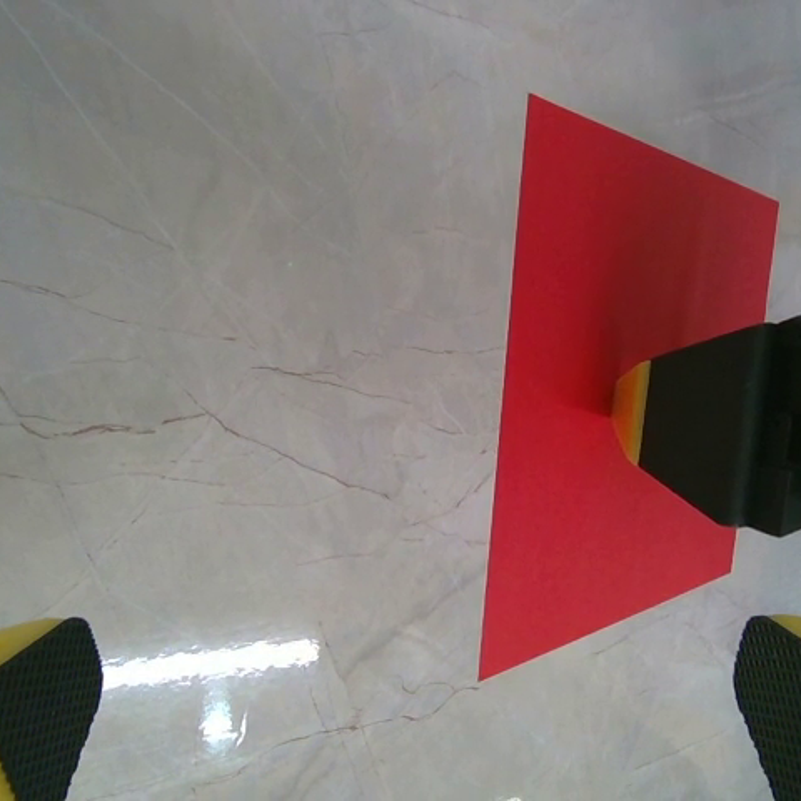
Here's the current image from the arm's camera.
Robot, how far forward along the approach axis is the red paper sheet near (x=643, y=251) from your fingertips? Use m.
The red paper sheet near (x=643, y=251) is 0.181 m ahead.
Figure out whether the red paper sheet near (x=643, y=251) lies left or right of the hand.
My answer: right.
